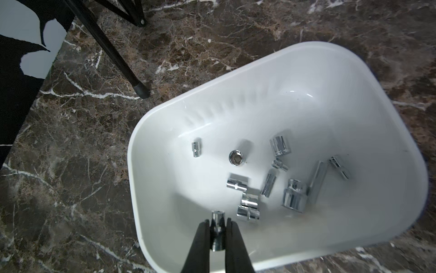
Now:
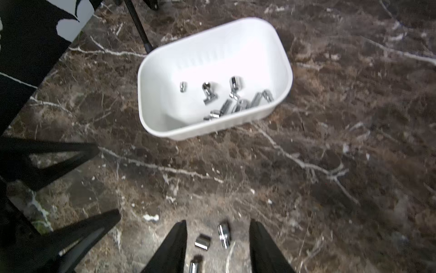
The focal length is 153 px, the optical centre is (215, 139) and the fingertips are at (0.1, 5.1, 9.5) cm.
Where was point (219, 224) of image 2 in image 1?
out of view
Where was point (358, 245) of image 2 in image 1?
out of view
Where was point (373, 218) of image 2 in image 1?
out of view
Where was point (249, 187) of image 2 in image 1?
out of view
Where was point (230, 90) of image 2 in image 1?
[273, 157]
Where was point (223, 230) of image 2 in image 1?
out of view
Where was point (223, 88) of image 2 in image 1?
[261, 149]
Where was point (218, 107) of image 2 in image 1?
[256, 183]
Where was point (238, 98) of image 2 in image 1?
[288, 171]
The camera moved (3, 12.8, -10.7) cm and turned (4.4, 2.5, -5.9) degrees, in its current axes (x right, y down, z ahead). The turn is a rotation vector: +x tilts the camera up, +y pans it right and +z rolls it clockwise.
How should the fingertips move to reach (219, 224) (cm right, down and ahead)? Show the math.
Match in image 1: out of view, so can't triangulate
Depth ≈ 24.6 cm
Right of the camera ≈ 0.7 cm
Down from the camera ≈ 12.6 cm
From the fingertips = (right, down, depth) - fingertips = (0.7, 12.6, 24.6) - (0.1, 5.1, 9.5) = (0.6, 7.5, 15.1) cm
Would closing now pinch that exact spot? no
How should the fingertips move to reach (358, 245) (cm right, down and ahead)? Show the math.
Match in image 1: out of view, so can't triangulate
Depth ≈ 20.9 cm
Right of the camera ≈ 19.6 cm
Down from the camera ≈ 13.4 cm
From the fingertips = (right, down, depth) - fingertips = (19.6, 13.4, 20.9) - (0.1, 5.1, 9.5) = (19.5, 8.3, 11.4) cm
Would closing now pinch that exact spot? no
